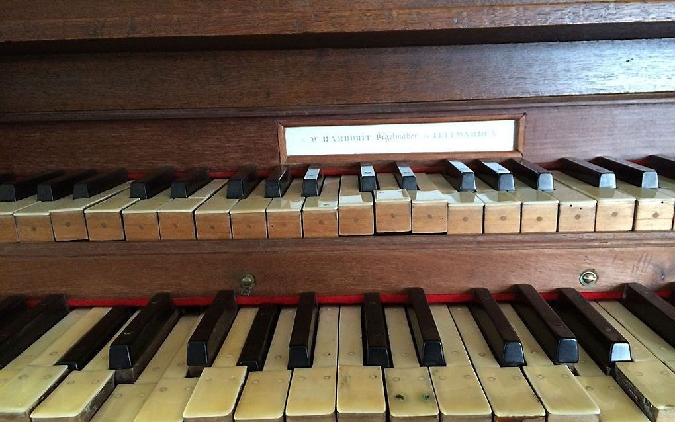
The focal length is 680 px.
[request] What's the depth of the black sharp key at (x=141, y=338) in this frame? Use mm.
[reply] Estimated at 350 mm.
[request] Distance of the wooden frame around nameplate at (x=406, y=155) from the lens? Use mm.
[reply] It's 429 mm away.
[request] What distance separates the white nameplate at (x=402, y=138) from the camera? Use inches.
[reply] Close to 16.8 in.
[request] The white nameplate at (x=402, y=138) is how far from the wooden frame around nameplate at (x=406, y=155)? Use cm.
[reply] I'd say 1.1 cm.
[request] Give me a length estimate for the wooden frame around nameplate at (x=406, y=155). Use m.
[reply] 0.153 m, roughly.
